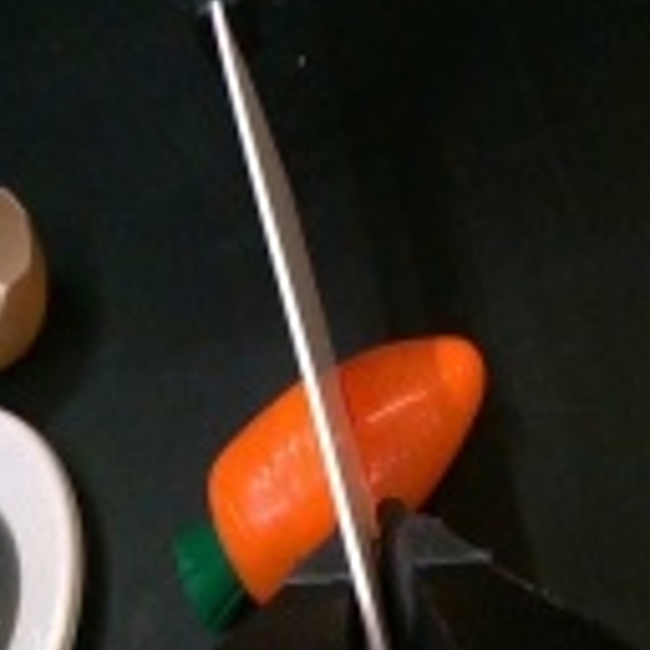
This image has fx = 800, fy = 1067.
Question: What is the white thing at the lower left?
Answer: It is a round, white-rimmed object that looks like part of a plate or bowl, cut off by the photo's edge.

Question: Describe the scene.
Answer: A toy-like orange carrot with a green top lies on a dark surface, with a long, thin blade-like strip passing in front of it. Parts of a tan, cup-like object and a white-rimmed round object show at the left edge. Dark gripper-like parts are visible at the bottom.

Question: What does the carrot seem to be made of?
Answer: Shiny, smooth plastic

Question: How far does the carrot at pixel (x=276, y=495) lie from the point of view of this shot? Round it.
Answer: 18 cm

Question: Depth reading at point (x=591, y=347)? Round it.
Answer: 22 cm

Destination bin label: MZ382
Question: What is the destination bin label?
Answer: MZ382

